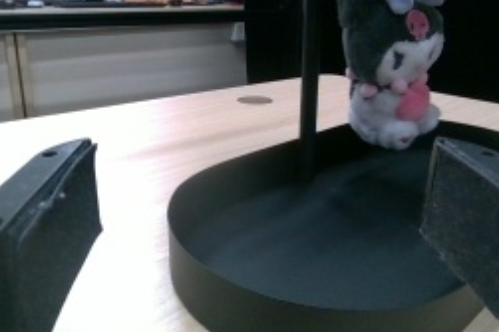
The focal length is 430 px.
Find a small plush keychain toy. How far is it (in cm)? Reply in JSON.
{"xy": [390, 16], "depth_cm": 25.8}
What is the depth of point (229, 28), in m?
1.739
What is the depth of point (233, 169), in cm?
27.9
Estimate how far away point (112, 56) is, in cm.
153.8
